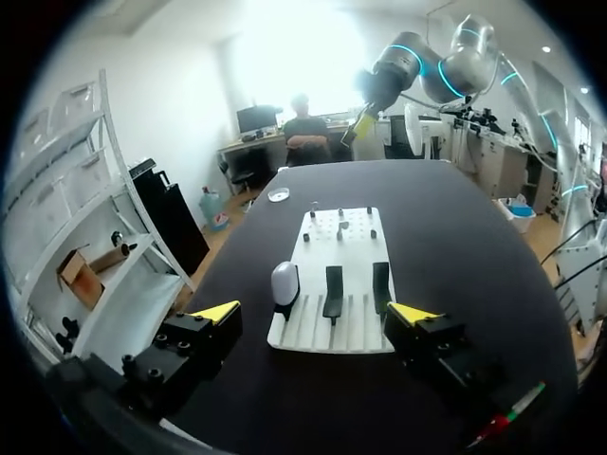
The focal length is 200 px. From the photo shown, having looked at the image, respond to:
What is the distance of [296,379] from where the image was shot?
0.573ft

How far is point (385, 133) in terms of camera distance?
202.0 cm

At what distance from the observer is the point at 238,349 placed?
0.697 feet

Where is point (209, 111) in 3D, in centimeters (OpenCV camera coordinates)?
(-133.6, -155.8, 197.7)

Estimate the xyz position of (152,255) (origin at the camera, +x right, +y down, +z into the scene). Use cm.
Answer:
(-135.1, 19.8, 127.4)

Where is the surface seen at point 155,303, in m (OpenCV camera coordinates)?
(-1.137, 0.519, 1.037)

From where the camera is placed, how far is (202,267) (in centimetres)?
154.1

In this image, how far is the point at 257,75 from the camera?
6.991ft

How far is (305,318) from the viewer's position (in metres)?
0.23

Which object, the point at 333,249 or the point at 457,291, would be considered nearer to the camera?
the point at 457,291

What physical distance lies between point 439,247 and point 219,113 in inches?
114.86

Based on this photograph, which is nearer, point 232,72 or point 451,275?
point 451,275

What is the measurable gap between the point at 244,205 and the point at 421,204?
7.467 feet

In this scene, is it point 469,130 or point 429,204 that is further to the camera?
point 469,130

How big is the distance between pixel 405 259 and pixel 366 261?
0.210ft

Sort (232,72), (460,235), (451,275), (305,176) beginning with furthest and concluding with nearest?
(232,72), (305,176), (460,235), (451,275)

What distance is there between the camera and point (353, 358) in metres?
0.18

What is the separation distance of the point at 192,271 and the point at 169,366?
5.848 ft

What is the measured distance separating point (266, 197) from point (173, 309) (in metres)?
1.32

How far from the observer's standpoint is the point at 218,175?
2.34 m

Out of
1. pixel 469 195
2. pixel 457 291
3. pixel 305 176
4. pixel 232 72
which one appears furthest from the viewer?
pixel 232 72

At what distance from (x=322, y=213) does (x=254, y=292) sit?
223 millimetres

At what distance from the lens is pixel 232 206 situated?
7.943 ft
